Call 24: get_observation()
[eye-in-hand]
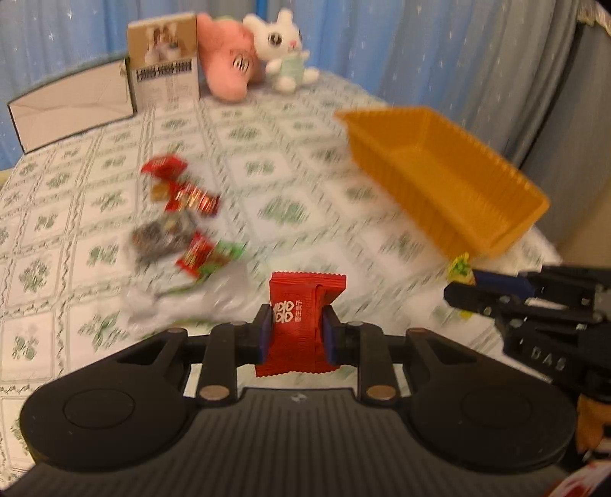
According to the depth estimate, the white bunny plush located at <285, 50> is 483 mm from the camera.
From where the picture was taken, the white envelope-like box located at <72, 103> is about 365 mm away.
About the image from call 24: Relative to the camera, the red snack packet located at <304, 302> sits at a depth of 136 mm.
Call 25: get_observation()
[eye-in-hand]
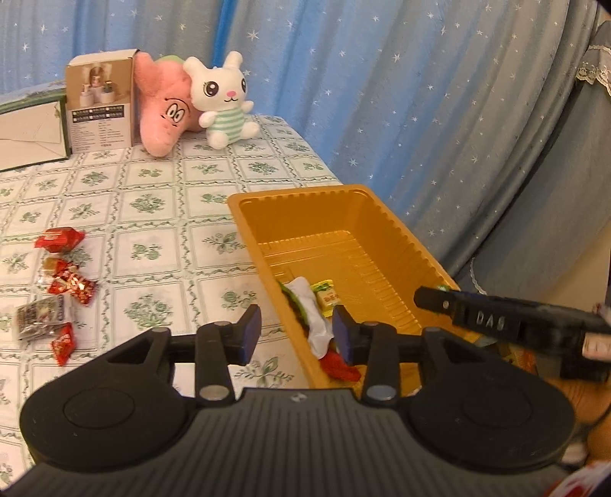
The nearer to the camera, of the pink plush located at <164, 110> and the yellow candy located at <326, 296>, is the yellow candy.
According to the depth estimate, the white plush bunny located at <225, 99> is 474 mm from the camera.
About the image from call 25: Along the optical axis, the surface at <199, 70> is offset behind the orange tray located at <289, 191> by 70 mm.
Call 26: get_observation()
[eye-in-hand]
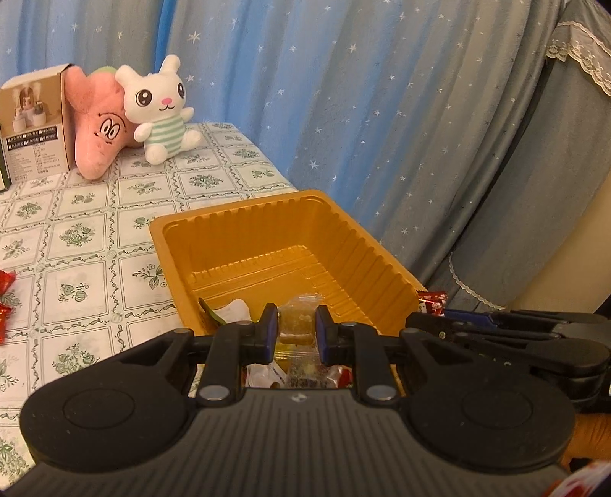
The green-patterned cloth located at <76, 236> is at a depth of 284 mm.
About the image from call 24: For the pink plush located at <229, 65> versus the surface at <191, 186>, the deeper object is the pink plush located at <229, 65>.
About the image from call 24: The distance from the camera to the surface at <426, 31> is 664 mm.
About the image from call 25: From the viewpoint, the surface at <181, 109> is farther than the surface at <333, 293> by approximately 150 mm.
